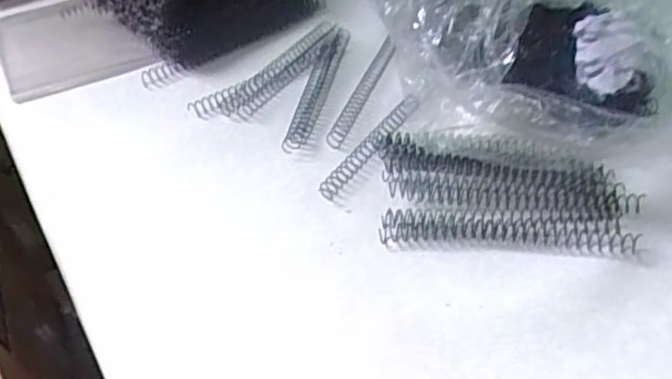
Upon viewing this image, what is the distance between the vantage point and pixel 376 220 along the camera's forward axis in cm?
40.5

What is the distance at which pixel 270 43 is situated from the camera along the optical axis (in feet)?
1.93

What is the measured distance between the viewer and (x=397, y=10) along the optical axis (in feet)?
1.63

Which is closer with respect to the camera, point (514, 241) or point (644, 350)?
point (644, 350)

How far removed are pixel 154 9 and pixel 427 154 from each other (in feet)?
0.94

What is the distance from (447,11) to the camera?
0.42 m

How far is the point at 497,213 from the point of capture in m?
0.41

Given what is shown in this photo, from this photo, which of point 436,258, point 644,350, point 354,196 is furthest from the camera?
point 354,196

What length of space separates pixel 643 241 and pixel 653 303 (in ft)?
0.14

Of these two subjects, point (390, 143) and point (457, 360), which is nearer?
point (457, 360)

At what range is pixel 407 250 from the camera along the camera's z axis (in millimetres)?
400

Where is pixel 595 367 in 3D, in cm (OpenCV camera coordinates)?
(13.8, 9.4, 33.0)

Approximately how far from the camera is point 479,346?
34.4 centimetres

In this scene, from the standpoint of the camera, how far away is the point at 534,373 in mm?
330

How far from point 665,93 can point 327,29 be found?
290mm

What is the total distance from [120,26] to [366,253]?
0.39m

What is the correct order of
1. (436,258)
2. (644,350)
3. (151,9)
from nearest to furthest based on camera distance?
1. (644,350)
2. (436,258)
3. (151,9)

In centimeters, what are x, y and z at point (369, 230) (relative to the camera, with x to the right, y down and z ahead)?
(2.2, 2.7, 40.7)

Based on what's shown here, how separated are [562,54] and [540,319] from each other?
0.24 metres

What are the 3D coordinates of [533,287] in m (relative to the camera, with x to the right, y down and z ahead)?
(0.118, 0.058, 0.370)

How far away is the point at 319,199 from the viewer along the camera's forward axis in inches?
17.10

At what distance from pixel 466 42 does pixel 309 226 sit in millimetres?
175

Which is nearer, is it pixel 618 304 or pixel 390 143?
pixel 618 304
